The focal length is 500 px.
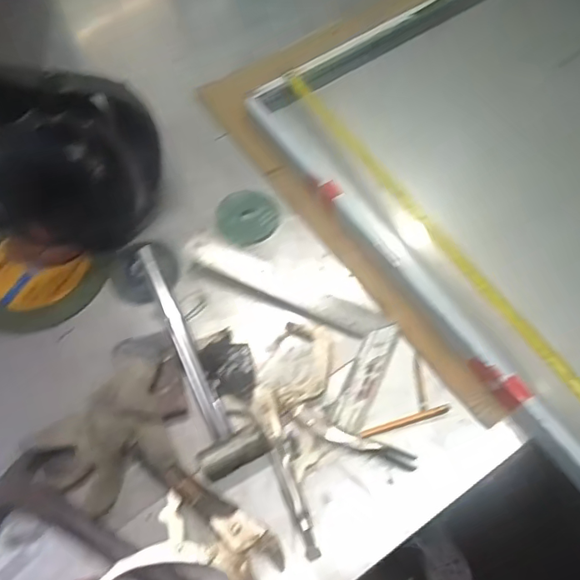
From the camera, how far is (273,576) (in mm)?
511

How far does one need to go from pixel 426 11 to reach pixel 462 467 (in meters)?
0.746

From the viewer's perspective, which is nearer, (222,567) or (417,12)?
(222,567)

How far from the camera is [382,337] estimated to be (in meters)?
0.626

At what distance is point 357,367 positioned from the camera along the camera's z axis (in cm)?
61.2

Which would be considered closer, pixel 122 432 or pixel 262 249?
pixel 122 432

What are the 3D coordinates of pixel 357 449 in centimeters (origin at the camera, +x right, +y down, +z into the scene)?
(7.5, 17.9, 56.7)

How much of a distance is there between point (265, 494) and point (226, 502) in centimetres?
4.4

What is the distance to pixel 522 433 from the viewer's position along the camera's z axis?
0.561m

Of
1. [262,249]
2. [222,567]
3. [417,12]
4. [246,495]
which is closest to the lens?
[222,567]

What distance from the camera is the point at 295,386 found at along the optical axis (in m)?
0.604

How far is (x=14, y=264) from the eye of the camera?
706 millimetres

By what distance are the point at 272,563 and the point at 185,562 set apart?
87mm

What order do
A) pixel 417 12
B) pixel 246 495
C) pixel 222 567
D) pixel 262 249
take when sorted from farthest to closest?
1. pixel 417 12
2. pixel 262 249
3. pixel 246 495
4. pixel 222 567

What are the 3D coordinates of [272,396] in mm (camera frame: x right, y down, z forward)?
(-20, 125, 595)

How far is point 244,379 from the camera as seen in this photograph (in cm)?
61.0

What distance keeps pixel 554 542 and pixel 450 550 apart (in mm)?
255

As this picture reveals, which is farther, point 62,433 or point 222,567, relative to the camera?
point 62,433

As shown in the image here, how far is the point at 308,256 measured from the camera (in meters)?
0.684

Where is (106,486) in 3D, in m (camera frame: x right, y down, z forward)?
(-0.203, 0.217, 0.558)

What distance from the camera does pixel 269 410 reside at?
1.924 feet

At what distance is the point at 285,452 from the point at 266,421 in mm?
42

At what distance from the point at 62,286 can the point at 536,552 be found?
124.1cm
